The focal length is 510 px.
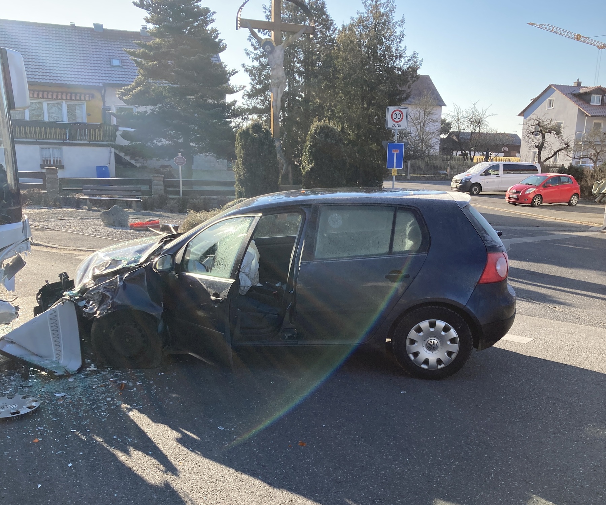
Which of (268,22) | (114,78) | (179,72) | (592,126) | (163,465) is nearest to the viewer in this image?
(163,465)

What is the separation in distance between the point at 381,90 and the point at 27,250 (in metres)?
17.7

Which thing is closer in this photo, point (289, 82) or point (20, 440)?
point (20, 440)

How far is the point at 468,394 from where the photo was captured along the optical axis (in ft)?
14.0

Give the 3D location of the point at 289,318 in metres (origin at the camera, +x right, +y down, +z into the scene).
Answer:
(-0.12, 0.57, 4.42)

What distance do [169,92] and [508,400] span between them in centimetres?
2517

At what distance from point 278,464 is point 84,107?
1315 inches

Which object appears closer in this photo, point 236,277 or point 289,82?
point 236,277

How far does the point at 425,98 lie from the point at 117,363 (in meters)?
54.2

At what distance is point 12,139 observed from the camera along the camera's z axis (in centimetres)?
491

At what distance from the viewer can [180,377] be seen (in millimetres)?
4500

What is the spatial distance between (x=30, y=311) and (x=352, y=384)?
418cm

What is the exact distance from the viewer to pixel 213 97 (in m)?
27.5

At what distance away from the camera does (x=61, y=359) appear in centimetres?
437

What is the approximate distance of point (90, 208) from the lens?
747 inches

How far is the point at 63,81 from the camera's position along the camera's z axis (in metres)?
31.1

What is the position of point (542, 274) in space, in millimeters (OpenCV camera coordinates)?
(4569, 421, 9781)

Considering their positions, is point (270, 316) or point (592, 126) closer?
point (270, 316)

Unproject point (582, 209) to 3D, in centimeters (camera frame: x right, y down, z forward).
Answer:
(1277, -194, 2336)

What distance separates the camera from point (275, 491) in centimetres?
295

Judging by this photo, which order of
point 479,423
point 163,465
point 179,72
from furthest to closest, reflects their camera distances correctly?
point 179,72
point 479,423
point 163,465

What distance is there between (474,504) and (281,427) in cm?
139

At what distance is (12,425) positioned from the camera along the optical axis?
3.65 m
